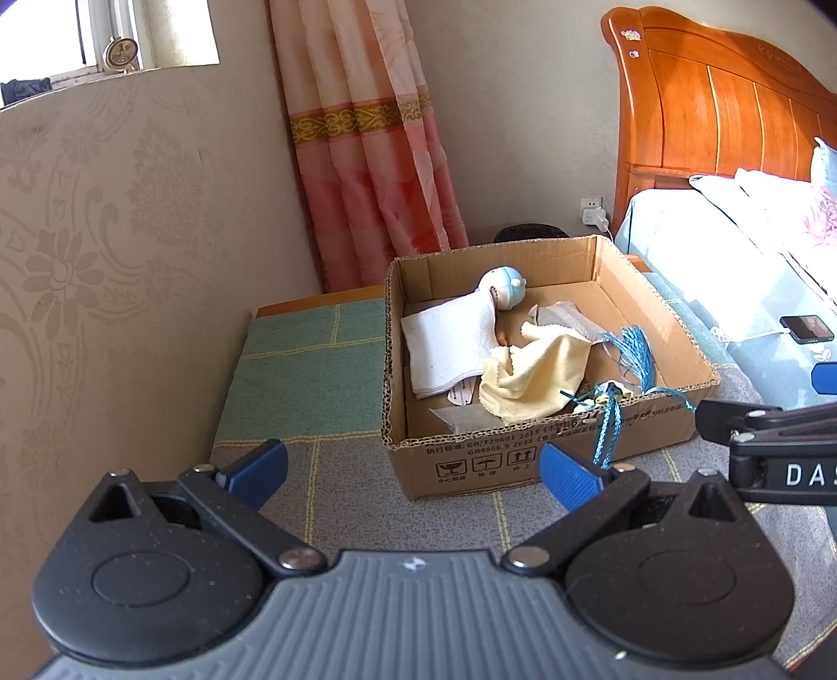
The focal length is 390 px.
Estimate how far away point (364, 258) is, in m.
0.85
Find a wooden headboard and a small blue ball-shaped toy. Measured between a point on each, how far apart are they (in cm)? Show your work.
Wooden headboard: pixel (678, 121), depth ≈ 82.7 cm
Small blue ball-shaped toy: pixel (507, 284), depth ≈ 38.7 cm
Difference in the image plane ≈ 94.9 cm
Depth difference = 82.7 - 38.7 = 44.0 cm
Straight-line distance = √(difference in the image plane² + depth difference²) = √(94.9² + 44.0²) = 104.6 cm
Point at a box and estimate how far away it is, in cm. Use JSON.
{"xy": [585, 272], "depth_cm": 43.6}
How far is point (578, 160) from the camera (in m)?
1.10
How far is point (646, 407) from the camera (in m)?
0.23
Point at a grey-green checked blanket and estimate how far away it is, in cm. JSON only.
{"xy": [306, 383], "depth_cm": 39.1}
